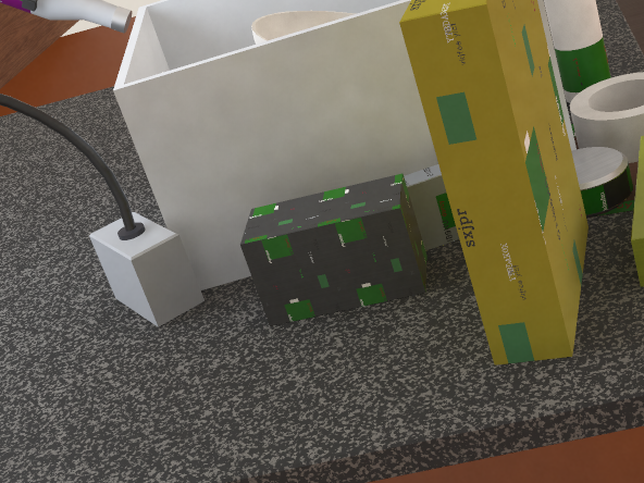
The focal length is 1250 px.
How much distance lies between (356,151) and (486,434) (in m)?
0.37

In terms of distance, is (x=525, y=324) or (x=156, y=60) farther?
(x=156, y=60)

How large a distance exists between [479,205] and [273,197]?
0.34 meters

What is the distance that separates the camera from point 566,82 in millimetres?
1365

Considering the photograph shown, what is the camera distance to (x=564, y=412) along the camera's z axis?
89.7 centimetres

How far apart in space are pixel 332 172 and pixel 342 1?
1.004ft

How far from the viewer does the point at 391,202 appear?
3.550 ft

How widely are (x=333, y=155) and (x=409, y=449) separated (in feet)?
1.19

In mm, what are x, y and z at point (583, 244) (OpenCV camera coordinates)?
(227, 2, 1082)

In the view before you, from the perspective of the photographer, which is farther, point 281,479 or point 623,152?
point 623,152

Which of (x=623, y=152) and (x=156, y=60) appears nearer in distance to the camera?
(x=623, y=152)

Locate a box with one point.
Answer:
[500,139]

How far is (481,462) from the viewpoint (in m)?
2.15

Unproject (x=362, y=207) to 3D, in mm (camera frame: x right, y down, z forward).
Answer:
(36, -30, 1091)

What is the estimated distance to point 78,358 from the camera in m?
1.19

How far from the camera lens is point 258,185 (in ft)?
3.94

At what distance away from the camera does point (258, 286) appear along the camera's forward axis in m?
1.12

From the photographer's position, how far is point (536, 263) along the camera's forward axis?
91.9 cm
